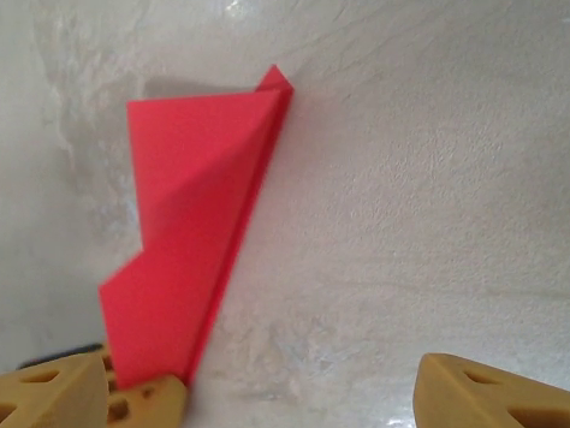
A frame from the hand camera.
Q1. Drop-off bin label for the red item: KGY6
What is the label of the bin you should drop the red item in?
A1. KGY6

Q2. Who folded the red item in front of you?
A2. Can't tell from the photo

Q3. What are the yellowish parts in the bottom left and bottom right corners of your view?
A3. Probably your gripper's fingers

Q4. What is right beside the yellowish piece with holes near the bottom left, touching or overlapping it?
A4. The red folded paper

Q5. Checking: how far is the point at <564, 415> from the paper plane seen at <195, 208>?
A5. 14.6 centimeters

